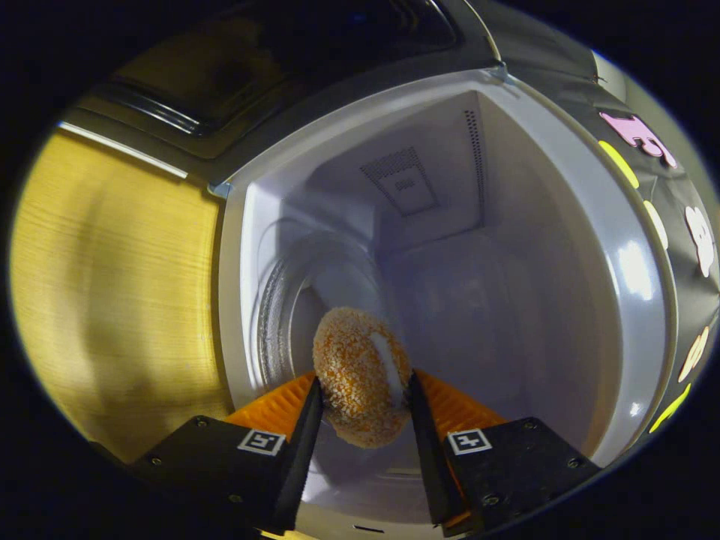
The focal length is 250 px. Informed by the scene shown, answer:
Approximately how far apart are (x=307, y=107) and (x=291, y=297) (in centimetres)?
14.5

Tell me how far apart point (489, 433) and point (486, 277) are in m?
0.344

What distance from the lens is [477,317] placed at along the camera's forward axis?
0.376m

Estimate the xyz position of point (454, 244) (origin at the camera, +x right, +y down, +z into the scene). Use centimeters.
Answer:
(15.2, -4.8, 36.3)

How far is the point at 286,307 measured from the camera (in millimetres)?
158

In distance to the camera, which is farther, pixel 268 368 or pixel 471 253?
pixel 471 253

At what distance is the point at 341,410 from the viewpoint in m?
0.111

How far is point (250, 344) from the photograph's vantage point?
0.412 feet

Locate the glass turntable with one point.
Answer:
[291,300]

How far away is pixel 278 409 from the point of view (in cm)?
9.3

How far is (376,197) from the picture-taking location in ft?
0.752

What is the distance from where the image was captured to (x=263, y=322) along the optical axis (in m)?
0.138

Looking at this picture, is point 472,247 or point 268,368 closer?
point 268,368

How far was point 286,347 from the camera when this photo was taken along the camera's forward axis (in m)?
0.145

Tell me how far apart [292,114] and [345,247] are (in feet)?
0.544

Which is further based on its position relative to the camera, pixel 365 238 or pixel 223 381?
pixel 365 238

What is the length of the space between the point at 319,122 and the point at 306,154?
0.027 meters

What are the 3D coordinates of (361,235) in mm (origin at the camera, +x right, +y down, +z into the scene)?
(1, -48, 290)
